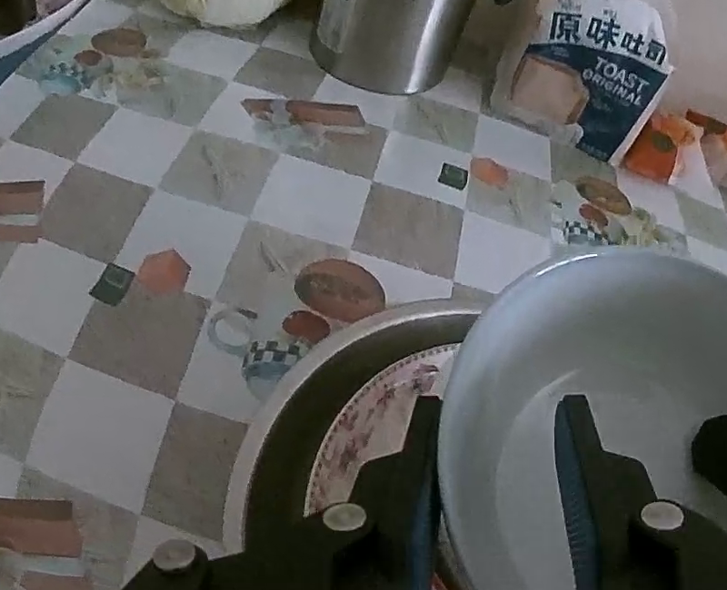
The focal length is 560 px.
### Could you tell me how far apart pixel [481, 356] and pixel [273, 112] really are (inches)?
about 13 inches

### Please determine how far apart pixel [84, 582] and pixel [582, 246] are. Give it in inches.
about 15 inches

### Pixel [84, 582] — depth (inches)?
about 8 inches

